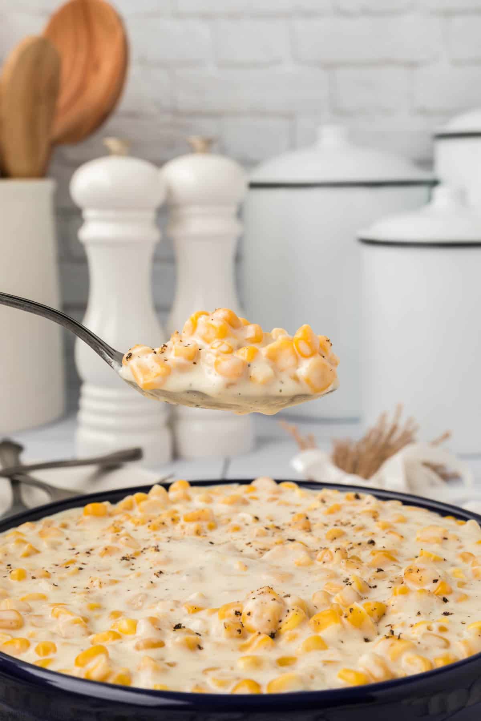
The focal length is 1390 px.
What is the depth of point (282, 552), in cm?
67.0
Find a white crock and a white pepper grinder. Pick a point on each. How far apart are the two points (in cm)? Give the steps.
White crock: at (321, 244), depth: about 105.3 cm
White pepper grinder: at (119, 299), depth: about 97.5 cm
Difference in the image plane: about 15.3 cm
Depth difference = 105.3 - 97.5 = 7.8 cm
Straight-line distance = sqrt(difference in the image plane^2 + depth difference^2) = sqrt(15.3^2 + 7.8^2) = 17.2 cm
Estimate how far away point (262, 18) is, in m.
1.103
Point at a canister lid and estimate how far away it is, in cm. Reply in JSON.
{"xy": [336, 165], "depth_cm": 103.1}
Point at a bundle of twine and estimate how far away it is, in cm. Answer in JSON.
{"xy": [373, 446], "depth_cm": 91.3}
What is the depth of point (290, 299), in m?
1.074
